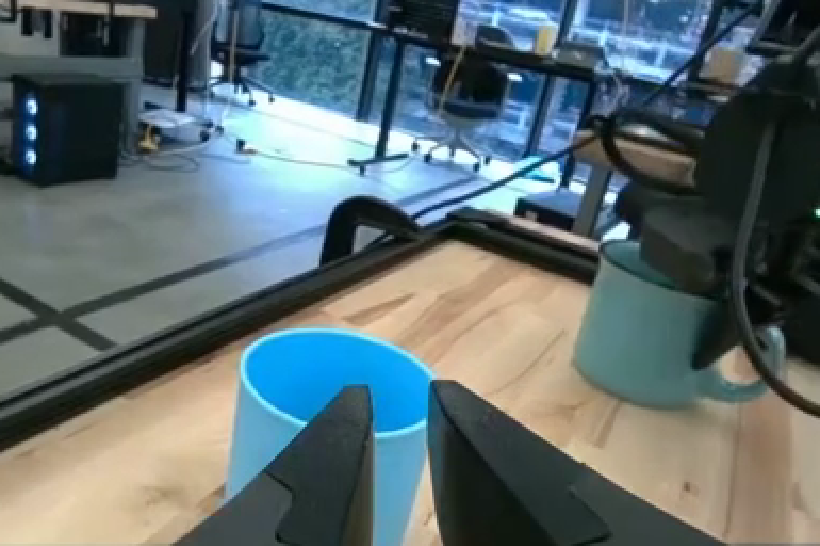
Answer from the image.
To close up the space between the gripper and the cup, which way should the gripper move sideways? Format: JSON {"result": "left"}
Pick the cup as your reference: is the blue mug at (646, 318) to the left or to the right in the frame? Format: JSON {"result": "right"}
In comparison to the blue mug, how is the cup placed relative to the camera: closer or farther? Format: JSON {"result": "closer"}
